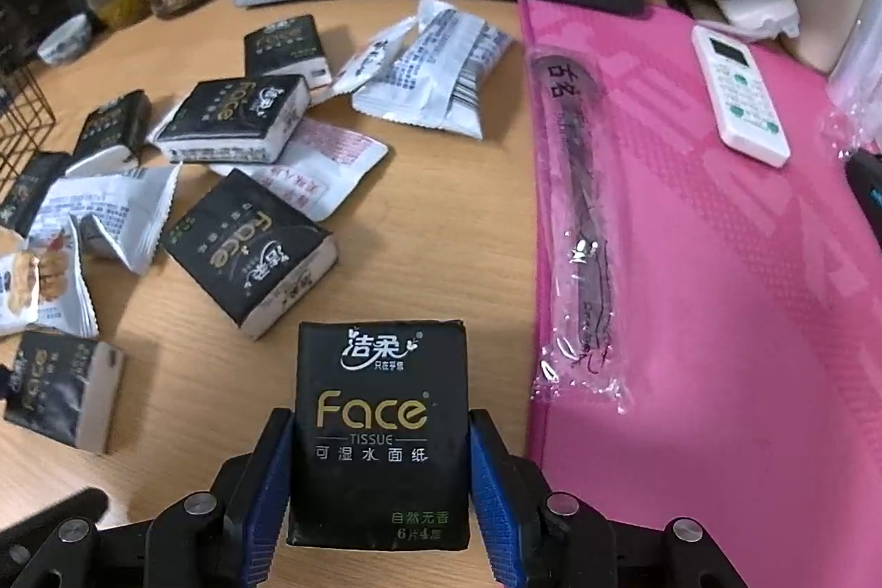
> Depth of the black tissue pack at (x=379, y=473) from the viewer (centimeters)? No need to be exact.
Maybe 10 cm.
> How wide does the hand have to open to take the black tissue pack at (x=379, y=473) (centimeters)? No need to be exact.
About 4 cm, judging by the image.
